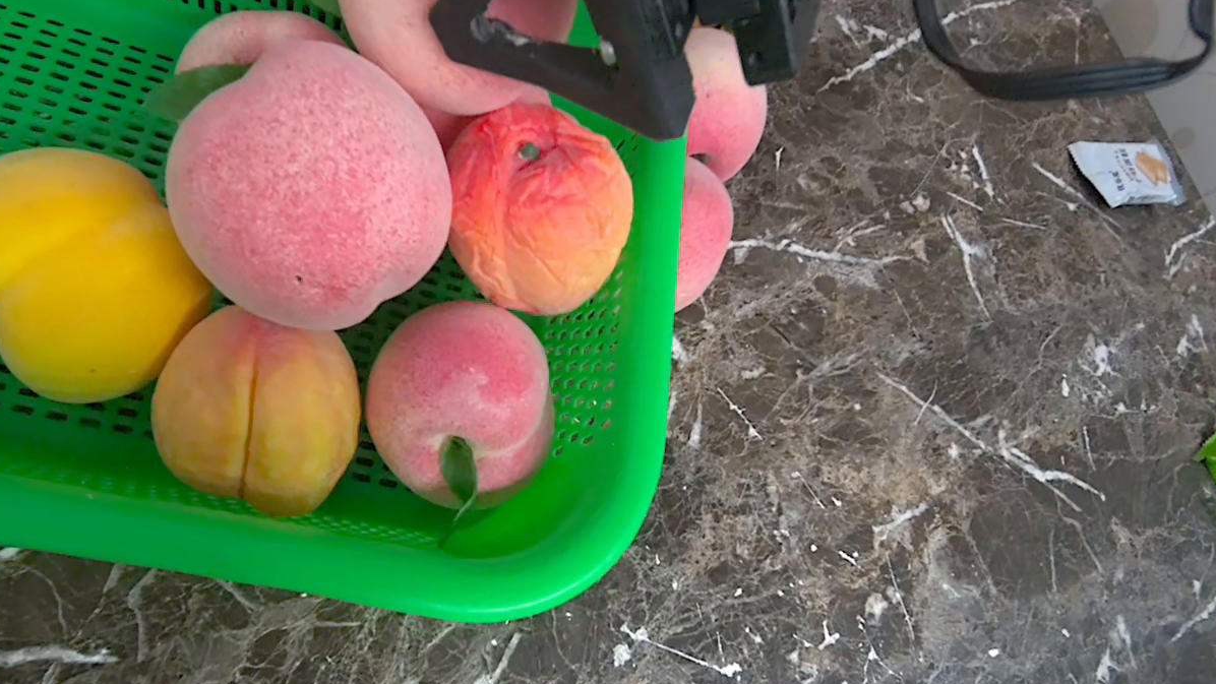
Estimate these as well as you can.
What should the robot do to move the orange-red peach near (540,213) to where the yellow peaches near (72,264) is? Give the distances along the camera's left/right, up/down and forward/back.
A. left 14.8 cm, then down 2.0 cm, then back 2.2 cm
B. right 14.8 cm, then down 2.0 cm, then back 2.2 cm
A
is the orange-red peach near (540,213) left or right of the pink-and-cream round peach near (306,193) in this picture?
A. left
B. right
B
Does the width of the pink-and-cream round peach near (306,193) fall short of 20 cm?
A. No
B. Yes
B
